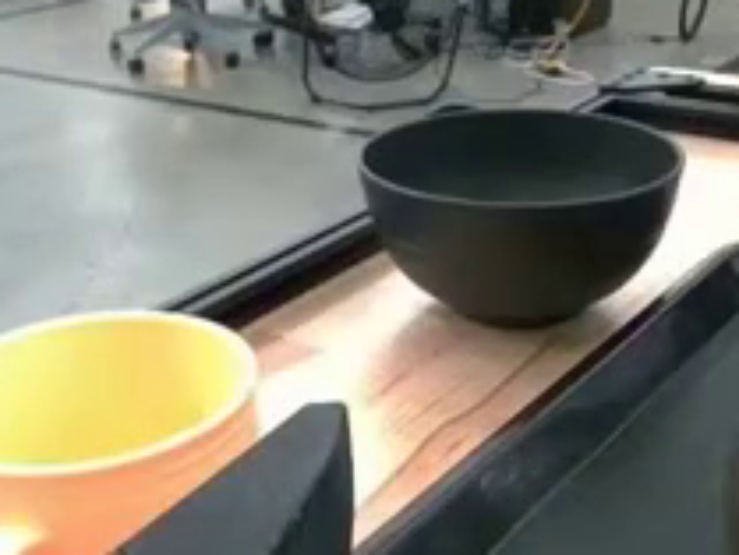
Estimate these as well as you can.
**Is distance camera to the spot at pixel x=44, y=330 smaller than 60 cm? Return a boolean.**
true

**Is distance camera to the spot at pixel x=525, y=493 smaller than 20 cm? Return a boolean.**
false

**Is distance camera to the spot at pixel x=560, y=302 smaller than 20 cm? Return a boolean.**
false

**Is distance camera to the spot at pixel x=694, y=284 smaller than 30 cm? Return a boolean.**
false

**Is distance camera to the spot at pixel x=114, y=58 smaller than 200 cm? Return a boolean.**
false

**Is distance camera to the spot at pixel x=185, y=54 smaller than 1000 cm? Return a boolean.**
true

